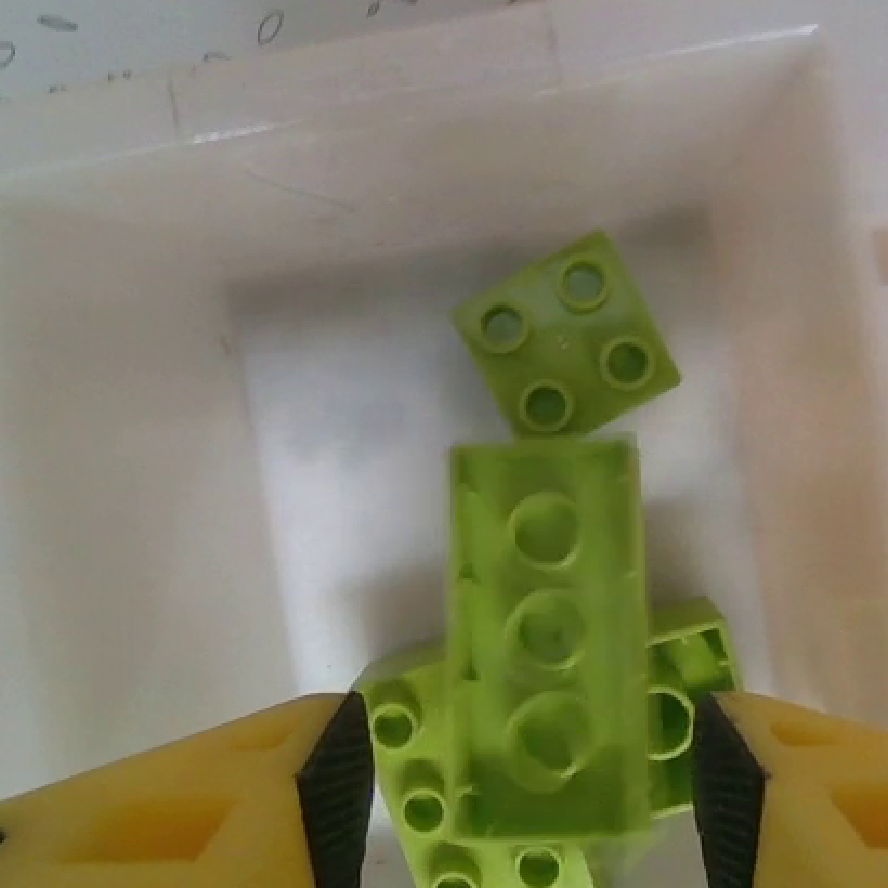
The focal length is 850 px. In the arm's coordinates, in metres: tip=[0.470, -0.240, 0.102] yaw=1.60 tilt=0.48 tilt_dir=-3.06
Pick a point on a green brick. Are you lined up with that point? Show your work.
Green brick: pixel (546, 637)
Where the gripper would land: (535, 651)
Gap right in the picture ≈ 0.002 m
Gap up in the picture ≈ 0.002 m
Picture right, in the arm's axes = (cos(yaw), sin(yaw)) = (cos(1.60), sin(1.60)) = (-0.029, 1.000)
Picture up, in the arm's axes = (-sin(yaw), cos(yaw)) = (-1.000, -0.029)
Move = gap right · picture right + gap up · picture up = 0.002 · (-0.029, 1.000) + 0.002 · (-1.000, -0.029) = (-0.002, 0.002) m
Target = tip + move = (0.470, -0.240) + (-0.002, 0.002) = (0.468, -0.238) m
Length of the move = √((-0.002)² + 0.002²) = 0.003 m
Lined up (within 0.02 m)? 0.003 < 0.02, so yes
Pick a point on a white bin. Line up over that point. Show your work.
White bin: pixel (74, 139)
Where the gripper would land: (535, 651)
Gap right in the picture ≈ -0.052 m
Gap up in the picture ≈ 0.070 m
Picture right, in the arm's axes = (cos(yaw), sin(yaw)) = (cos(1.60), sin(1.60)) = (-0.029, 1.000)
Picture up, in the arm's axes = (-sin(yaw), cos(yaw)) = (-1.000, -0.029)
Move = gap right · picture right + gap up · picture up = -0.052 · (-0.029, 1.000) + 0.070 · (-1.000, -0.029) = (-0.068, -0.054) m
Target = tip + move = (0.470, -0.240) + (-0.068, -0.054) = (0.402, -0.294) m
Length of the move = √((-0.068)² + (-0.054)²) = 0.087 m
Lined up before the move (within 0.02 m)? 0.087 ≥ 0.02, so no
